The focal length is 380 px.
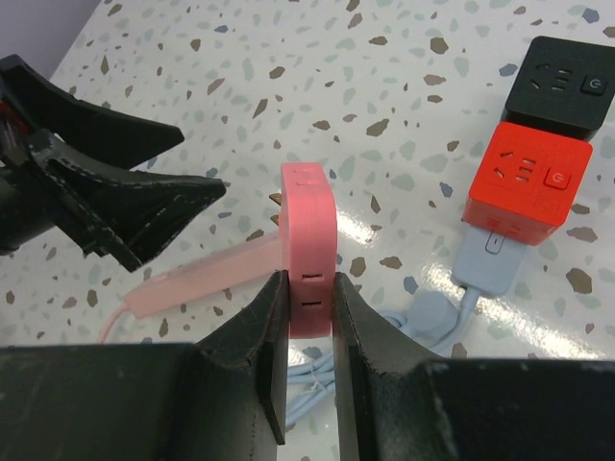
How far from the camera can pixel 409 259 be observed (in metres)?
0.337

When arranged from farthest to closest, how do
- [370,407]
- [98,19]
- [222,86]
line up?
[98,19] → [222,86] → [370,407]

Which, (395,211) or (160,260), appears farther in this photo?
(160,260)

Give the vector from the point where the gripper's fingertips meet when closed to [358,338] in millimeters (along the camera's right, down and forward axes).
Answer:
(11, 4, -67)

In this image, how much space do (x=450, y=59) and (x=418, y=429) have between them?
40.4cm

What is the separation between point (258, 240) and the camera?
0.378m

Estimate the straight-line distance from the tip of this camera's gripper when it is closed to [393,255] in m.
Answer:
0.206

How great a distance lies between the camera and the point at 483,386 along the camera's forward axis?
32 millimetres

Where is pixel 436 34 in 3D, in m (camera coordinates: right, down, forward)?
(0.122, -0.203, 0.376)

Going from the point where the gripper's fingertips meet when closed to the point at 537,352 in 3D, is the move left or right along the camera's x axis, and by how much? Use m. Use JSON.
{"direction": "right", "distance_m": 0.021}

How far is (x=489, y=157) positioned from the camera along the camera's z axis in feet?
0.822

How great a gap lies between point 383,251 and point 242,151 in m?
0.192

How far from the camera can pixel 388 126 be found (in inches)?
14.58

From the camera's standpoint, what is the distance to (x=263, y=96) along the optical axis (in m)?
0.424

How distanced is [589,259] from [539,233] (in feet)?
0.266

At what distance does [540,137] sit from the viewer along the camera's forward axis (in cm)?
24.4

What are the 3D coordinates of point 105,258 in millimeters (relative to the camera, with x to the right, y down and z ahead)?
(-248, 27, 444)

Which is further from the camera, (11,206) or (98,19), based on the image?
(98,19)

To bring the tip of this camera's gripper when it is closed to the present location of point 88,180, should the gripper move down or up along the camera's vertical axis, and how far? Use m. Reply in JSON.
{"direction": "up", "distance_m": 0.049}

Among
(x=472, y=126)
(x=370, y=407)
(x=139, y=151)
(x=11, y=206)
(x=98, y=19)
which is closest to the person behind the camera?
(x=370, y=407)

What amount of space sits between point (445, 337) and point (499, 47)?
0.274m

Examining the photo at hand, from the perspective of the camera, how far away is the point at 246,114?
425mm

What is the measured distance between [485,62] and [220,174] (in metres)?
0.290

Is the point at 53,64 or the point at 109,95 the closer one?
the point at 109,95

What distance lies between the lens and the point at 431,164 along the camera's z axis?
13.75 inches

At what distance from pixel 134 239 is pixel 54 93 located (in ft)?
0.370

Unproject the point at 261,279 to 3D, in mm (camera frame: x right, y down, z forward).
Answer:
(-53, 43, 376)
